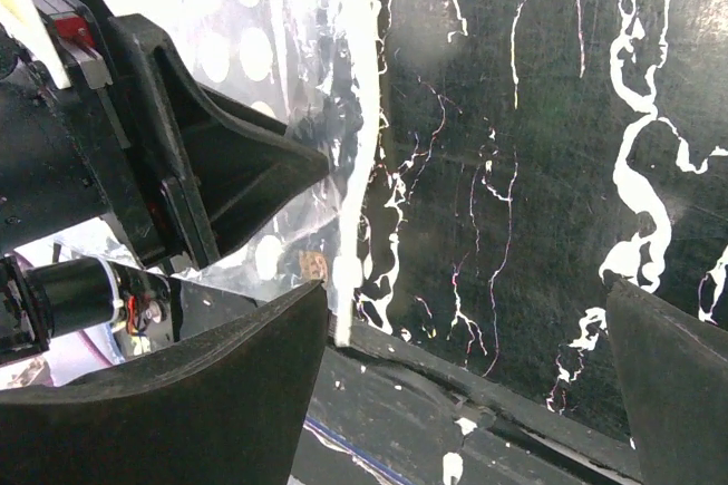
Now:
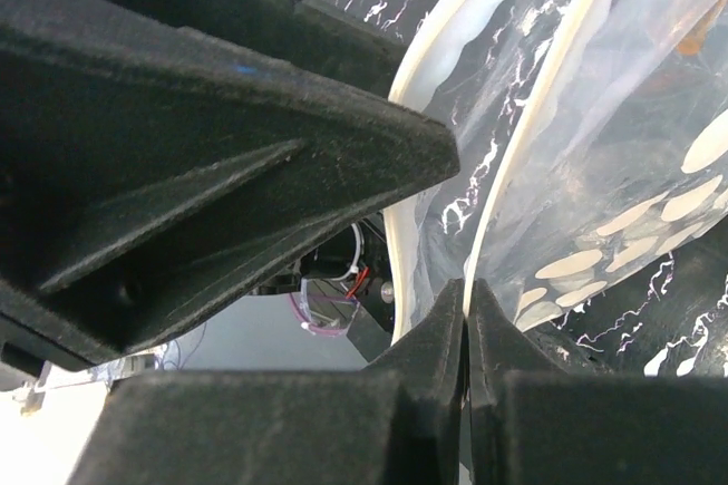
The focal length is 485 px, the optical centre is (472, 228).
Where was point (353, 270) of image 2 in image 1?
[118, 304]
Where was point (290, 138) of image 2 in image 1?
moved
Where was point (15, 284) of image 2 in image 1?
moved
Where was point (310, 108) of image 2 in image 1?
moved
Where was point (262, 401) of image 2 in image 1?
on the gripper
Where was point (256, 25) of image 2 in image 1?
out of view
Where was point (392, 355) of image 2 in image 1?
on the gripper
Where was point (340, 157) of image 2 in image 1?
moved
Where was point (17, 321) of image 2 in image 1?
moved
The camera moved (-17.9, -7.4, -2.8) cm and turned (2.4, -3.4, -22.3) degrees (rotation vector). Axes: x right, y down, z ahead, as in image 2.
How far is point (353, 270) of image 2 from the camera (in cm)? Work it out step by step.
In image 1: (118, 304)
Lens distortion: small
With the camera's turn undone = (118, 304) rotated by (-2.4, 3.4, 22.3) degrees = (153, 191)
Parallax in x = 153 - 353 = -200 px
Pixels from centre = 153 - 472 = -319 px
Depth = (focal length * move right - pixels from centre * move ahead) / parallax = (485 * (-17.9) - (-319) * (-2.8)) / (-200) = (-8681.5 - 893.2) / (-200) = -9574.7 / (-200) = 47.9 cm
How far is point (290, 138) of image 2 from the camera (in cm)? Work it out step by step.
In image 1: it moved, so can't triangulate
Estimated depth ≈ 8.9 cm
